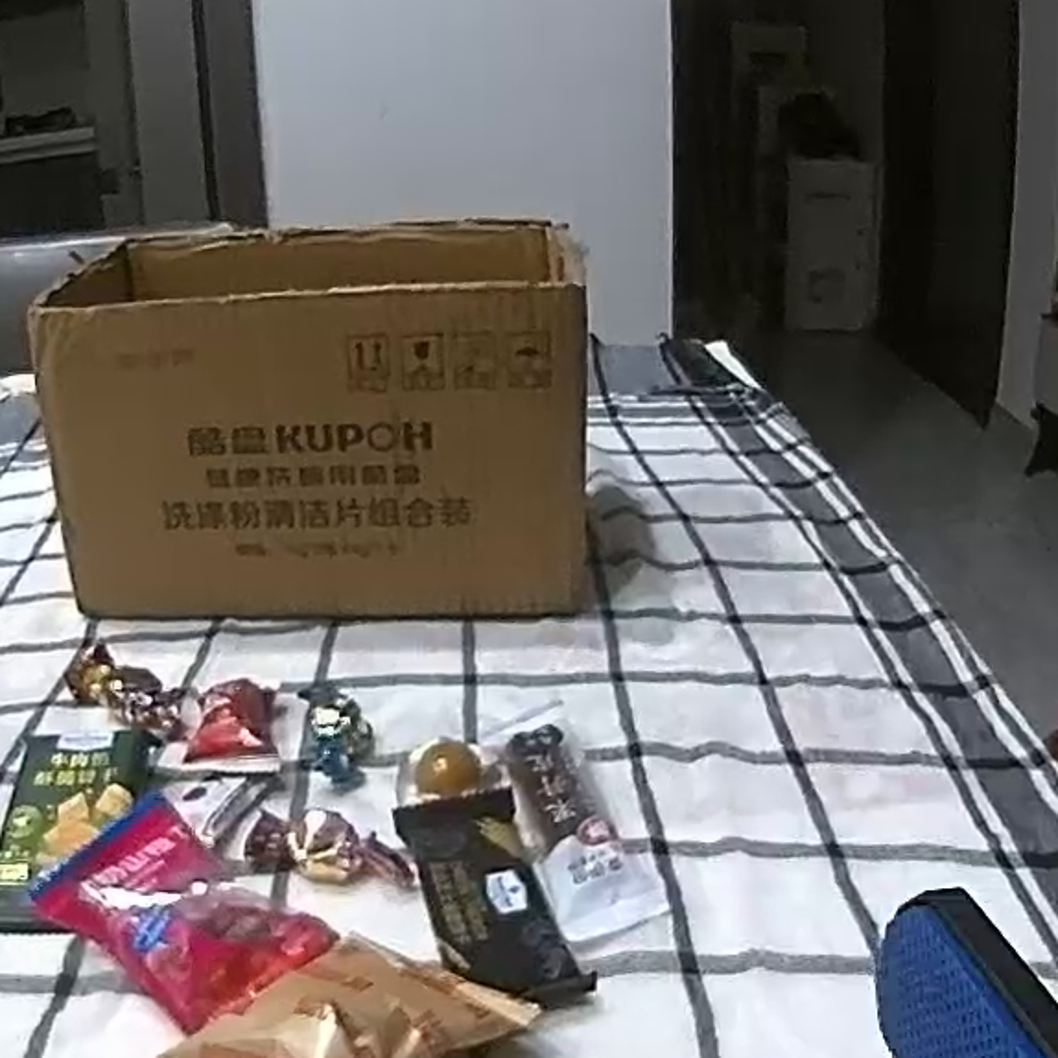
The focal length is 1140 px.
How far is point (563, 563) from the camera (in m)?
0.487
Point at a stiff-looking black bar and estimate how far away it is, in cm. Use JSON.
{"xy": [491, 893], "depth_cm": 33.0}
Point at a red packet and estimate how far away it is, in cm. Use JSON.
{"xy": [177, 911], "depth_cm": 30.8}
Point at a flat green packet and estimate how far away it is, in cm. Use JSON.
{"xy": [58, 819], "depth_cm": 36.0}
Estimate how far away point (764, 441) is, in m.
0.689
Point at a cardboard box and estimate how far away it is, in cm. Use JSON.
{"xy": [325, 469], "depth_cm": 47.2}
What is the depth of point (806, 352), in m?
3.394
